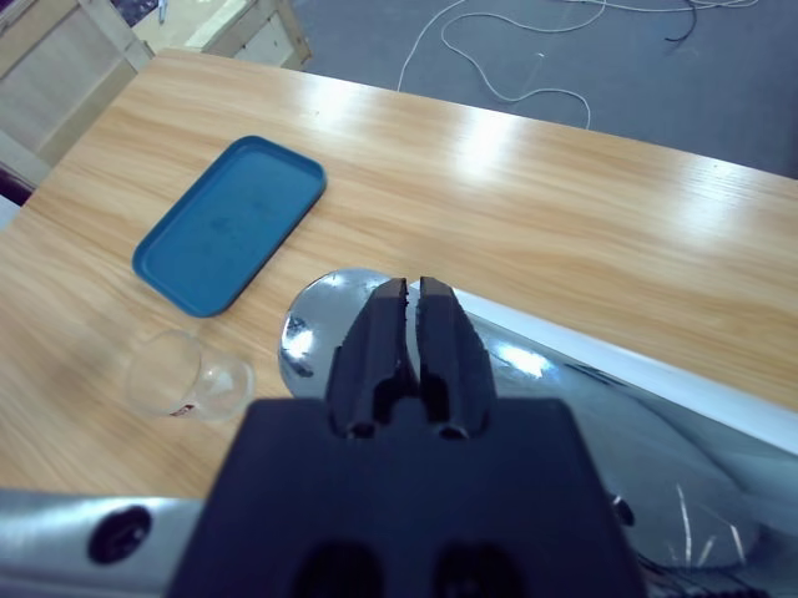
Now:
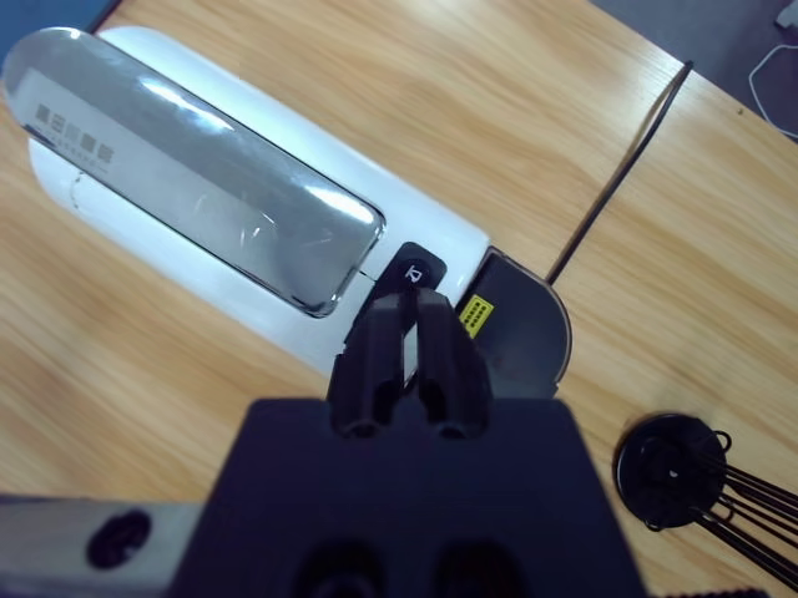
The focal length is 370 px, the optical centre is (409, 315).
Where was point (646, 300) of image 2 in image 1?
out of view
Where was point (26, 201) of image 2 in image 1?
[197, 424]
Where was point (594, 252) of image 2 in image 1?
out of view
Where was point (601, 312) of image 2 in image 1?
out of view
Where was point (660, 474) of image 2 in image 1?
out of view
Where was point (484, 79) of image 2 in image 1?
[646, 244]
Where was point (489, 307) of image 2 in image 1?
out of view
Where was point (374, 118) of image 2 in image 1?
[541, 300]
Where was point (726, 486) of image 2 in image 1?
out of view
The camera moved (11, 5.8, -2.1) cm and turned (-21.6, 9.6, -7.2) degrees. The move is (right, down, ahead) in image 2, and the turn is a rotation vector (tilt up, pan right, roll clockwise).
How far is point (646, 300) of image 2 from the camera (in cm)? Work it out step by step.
Same point in image 1: out of view, so can't triangulate
Estimated depth ≈ 36.4 cm
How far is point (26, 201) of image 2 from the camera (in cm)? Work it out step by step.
Same point in image 1: (197, 424)
Lens distortion: too large to triangulate
Estimated depth ≈ 36.2 cm
